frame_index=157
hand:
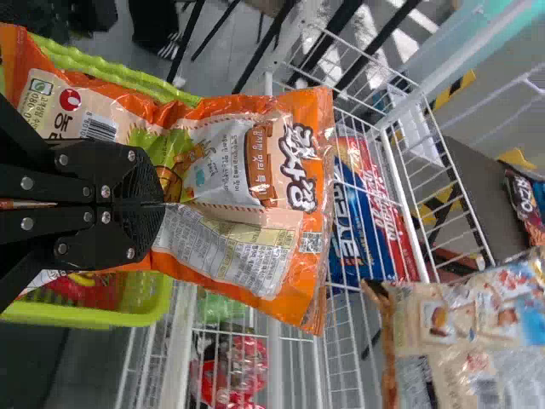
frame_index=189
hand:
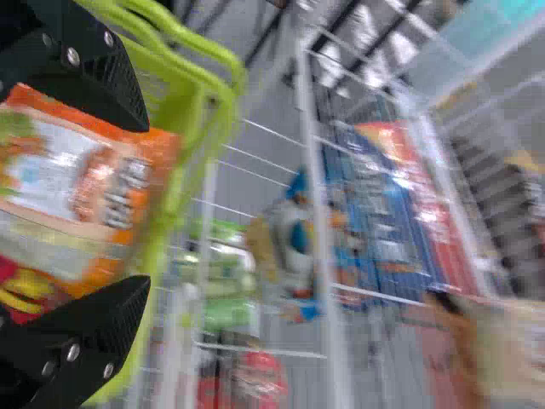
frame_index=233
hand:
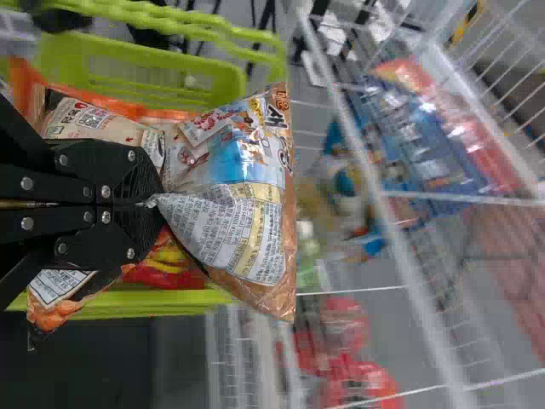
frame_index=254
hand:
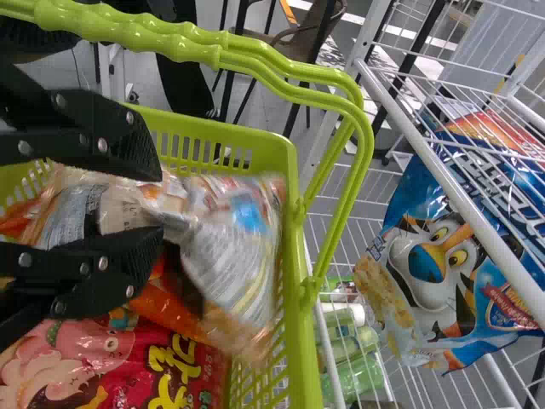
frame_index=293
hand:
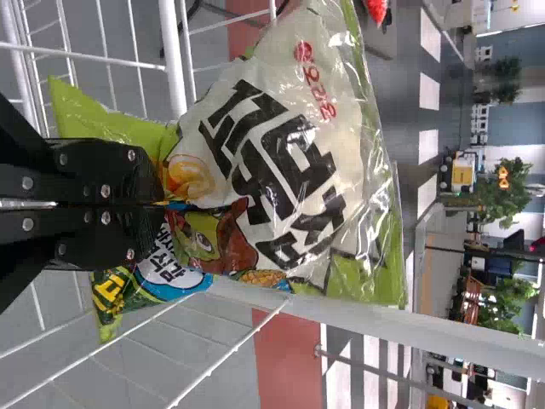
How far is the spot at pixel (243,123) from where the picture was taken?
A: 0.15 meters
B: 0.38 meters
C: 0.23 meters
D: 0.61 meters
A
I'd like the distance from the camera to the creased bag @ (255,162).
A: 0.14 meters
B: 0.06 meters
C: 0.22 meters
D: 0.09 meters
A
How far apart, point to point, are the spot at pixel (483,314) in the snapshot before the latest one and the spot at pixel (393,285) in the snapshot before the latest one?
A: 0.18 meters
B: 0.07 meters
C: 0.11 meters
C
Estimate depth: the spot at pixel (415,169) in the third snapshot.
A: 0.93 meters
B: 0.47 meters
B
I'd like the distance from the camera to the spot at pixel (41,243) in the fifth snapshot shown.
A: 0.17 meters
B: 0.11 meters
B
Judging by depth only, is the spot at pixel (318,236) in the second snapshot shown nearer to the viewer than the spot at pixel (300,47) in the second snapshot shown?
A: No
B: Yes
B
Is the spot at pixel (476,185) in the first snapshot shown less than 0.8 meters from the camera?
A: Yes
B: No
B
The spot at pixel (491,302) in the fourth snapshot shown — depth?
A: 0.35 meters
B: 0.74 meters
A
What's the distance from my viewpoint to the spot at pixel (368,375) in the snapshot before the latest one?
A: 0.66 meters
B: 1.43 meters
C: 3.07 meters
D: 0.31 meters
A
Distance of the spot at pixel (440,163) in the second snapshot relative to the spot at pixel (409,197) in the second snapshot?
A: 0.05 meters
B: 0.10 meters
B
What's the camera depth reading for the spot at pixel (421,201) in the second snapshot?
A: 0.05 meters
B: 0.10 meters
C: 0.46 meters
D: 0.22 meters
C
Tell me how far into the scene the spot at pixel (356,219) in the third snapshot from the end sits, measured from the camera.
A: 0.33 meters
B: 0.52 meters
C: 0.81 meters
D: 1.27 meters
B
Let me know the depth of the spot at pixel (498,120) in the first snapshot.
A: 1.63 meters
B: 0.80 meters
A
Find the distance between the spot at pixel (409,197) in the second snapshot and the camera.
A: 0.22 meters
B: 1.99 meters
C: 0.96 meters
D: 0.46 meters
D
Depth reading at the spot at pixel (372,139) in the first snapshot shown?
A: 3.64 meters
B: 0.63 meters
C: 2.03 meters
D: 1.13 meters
B
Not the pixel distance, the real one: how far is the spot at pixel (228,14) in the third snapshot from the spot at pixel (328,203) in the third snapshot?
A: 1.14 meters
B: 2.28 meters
B
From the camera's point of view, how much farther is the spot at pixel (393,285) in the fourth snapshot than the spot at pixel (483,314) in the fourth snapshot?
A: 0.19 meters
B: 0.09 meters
B
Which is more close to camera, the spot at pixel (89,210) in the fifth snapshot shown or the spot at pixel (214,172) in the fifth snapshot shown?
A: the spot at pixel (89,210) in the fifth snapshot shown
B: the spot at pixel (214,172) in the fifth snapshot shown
A
